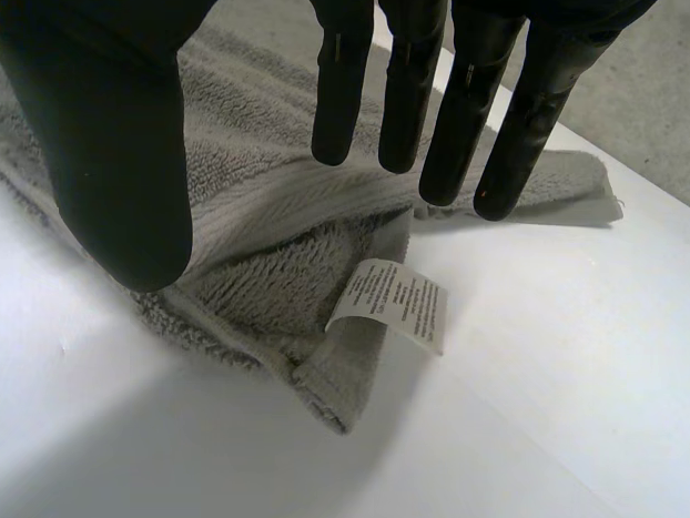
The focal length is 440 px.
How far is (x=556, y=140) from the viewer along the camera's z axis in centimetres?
54.8

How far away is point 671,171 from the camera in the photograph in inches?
21.93

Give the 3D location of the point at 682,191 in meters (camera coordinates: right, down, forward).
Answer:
(0.431, -0.087, 0.559)

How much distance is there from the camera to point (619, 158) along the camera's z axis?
58.1 cm

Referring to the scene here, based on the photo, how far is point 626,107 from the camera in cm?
55.7

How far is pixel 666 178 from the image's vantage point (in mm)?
563

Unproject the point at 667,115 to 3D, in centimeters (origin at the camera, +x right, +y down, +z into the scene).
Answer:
(39.7, -17.7, 53.8)

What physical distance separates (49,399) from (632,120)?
0.664 meters

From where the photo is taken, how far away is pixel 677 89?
52.4 cm

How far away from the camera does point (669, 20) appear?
1.656ft

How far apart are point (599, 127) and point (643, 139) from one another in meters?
0.054

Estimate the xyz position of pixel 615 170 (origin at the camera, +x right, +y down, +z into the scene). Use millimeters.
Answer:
(339, -112, 549)

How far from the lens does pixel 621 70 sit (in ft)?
1.787

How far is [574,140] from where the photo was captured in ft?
1.880
